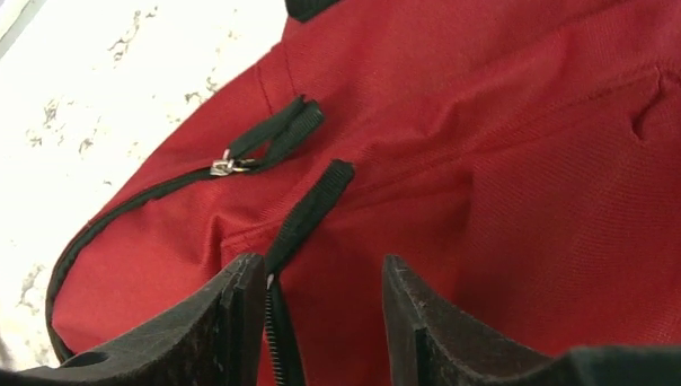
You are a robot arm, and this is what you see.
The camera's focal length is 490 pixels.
The black zipper at (285, 370) is at a depth of 16cm.
Measured from the camera, the closer of point (360, 298) and point (196, 154) is point (360, 298).
Between point (368, 371) and point (233, 230), the lens is nearest to point (368, 371).
